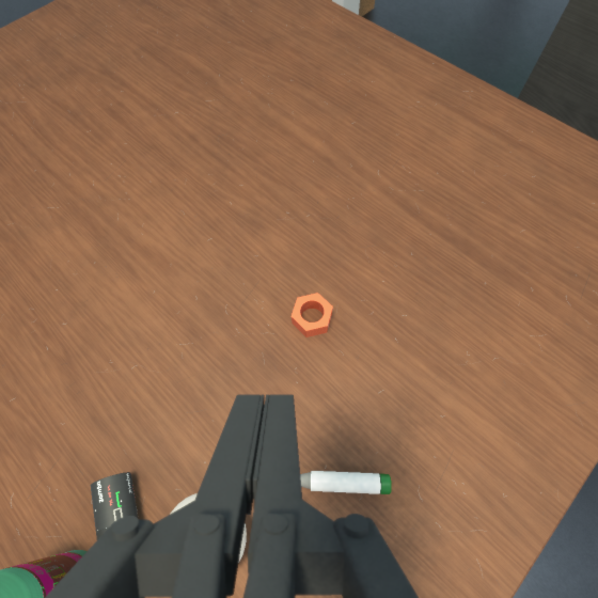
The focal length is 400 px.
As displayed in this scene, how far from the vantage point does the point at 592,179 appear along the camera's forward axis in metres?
0.502

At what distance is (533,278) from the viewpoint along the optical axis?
0.447 metres

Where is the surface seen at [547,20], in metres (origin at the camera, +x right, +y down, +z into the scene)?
(1.192, -1.336, 1.929)

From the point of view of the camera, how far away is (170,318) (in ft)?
1.438

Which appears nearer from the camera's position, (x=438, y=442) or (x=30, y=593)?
(x=30, y=593)

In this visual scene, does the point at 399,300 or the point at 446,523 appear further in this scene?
the point at 399,300

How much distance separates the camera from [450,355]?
412 mm

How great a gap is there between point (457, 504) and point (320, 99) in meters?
0.528

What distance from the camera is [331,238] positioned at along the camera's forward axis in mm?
476

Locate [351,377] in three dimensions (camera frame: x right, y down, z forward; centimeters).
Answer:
(5.3, 7.9, 40.5)

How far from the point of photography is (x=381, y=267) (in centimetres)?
45.8

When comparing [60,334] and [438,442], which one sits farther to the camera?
[60,334]

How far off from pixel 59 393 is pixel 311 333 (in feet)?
0.862

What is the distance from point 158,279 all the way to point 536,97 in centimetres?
120.8

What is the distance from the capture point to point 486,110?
55.8 cm

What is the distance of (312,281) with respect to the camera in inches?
17.82

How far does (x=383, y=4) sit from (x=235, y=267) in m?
2.180
